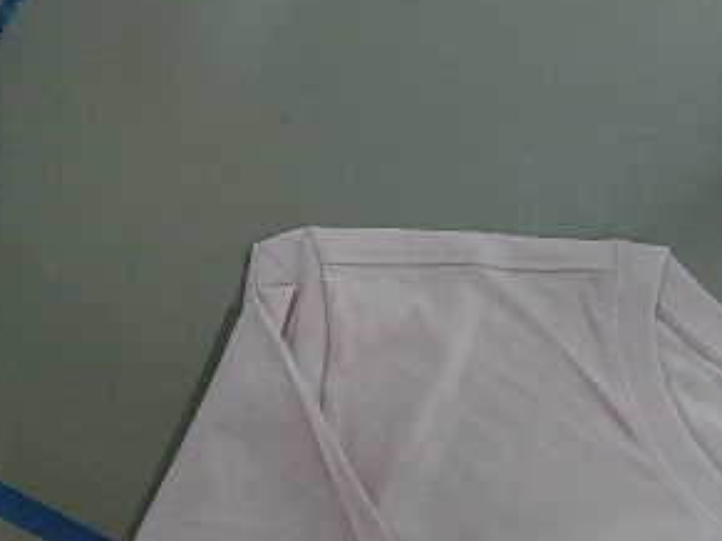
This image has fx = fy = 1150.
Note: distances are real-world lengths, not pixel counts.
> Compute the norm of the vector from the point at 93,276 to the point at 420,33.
~7.0 in
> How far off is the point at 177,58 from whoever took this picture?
~17.7 in
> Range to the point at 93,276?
~15.9 in
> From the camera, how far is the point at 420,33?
~19.4 in
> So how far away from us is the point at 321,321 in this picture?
~16.8 in
